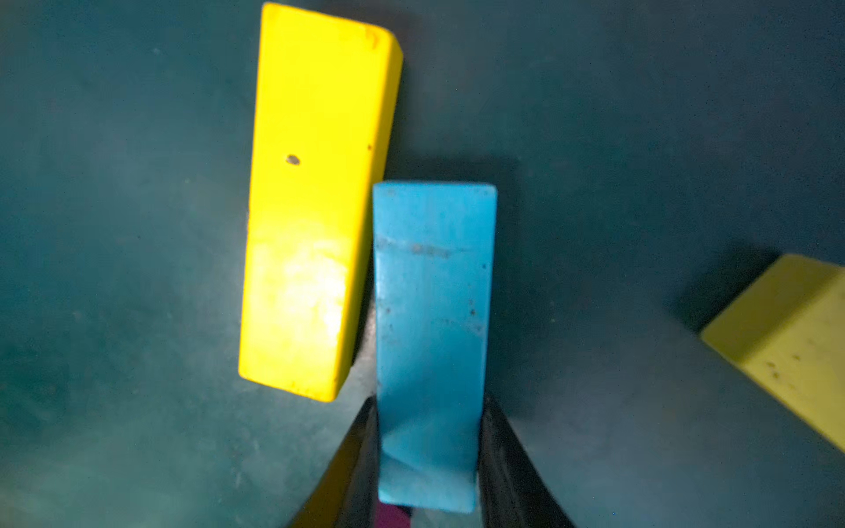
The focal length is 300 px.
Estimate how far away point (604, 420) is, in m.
0.093
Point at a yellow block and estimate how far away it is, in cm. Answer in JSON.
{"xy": [330, 63], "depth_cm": 6.5}
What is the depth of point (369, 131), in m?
0.066
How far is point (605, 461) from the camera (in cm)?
9.6
